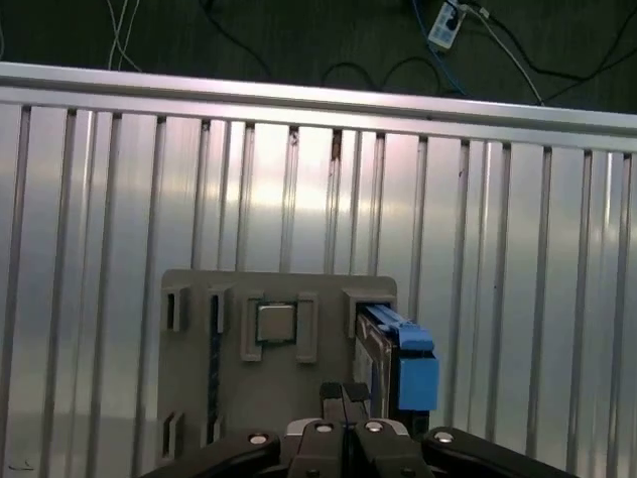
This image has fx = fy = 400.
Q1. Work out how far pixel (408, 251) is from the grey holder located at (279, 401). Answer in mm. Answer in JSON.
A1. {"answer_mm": 177}

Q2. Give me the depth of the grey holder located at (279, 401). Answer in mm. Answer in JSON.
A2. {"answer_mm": 349}

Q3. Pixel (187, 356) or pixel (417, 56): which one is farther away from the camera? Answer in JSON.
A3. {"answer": "pixel (417, 56)"}

